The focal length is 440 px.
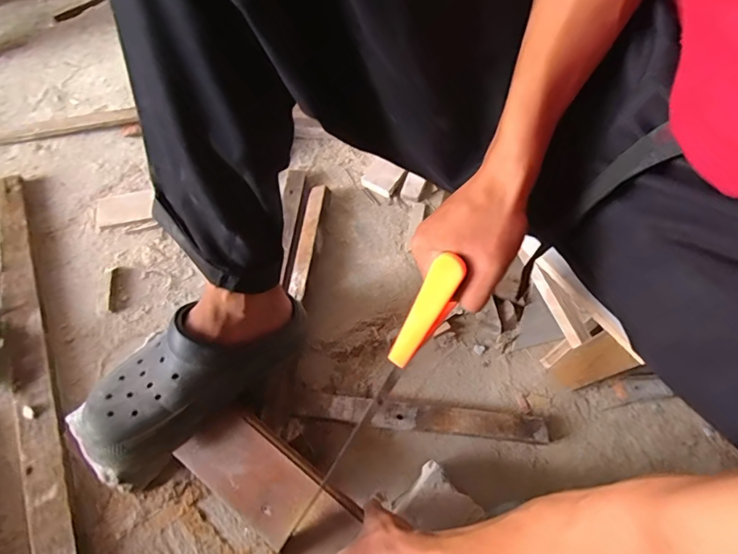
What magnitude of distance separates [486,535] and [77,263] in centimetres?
69.8

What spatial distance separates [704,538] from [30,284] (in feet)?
2.71

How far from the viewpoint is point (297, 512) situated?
487mm

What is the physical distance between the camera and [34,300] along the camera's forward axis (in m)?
0.66

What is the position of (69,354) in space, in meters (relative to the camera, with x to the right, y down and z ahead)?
(-0.434, 0.113, 0.643)

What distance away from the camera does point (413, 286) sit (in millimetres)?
691

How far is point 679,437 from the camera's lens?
59.7cm

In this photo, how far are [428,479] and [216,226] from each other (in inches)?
14.38

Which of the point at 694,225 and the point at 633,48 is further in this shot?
the point at 633,48

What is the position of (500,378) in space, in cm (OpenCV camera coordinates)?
(18.7, 14.5, 63.1)

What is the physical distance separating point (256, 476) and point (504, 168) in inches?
16.53

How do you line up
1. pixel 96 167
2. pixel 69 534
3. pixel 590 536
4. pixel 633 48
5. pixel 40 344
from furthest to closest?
pixel 96 167 → pixel 40 344 → pixel 69 534 → pixel 633 48 → pixel 590 536

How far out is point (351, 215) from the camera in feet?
2.44

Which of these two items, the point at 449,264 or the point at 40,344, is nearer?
the point at 449,264

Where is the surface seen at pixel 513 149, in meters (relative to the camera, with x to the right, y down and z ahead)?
(0.101, -0.089, 0.309)

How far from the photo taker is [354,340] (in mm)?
647

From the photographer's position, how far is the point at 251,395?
0.55 metres

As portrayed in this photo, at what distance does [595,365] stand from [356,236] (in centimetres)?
39.4

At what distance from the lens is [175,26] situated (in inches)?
11.23

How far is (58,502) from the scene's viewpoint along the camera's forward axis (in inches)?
21.22

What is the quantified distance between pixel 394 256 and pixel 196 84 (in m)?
0.44

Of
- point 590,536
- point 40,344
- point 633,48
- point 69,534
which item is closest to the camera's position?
point 590,536

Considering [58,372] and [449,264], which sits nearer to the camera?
[449,264]
